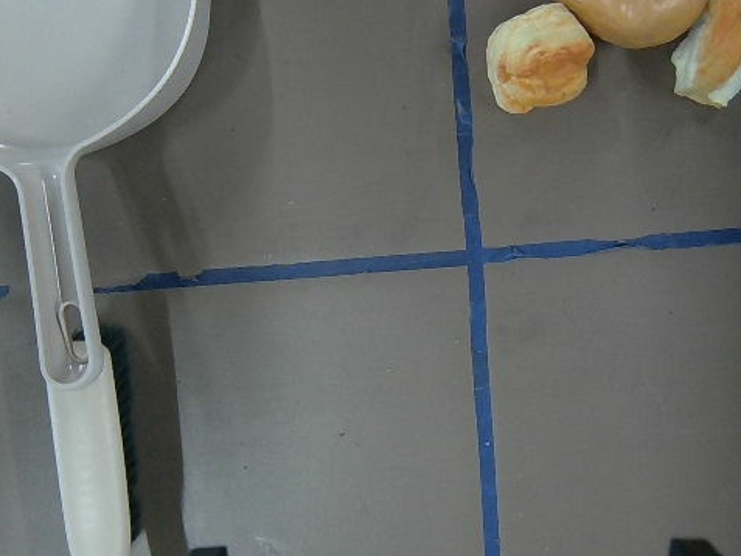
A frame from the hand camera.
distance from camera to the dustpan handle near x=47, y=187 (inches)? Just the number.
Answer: 16
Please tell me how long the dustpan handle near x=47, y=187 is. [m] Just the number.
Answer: 0.12
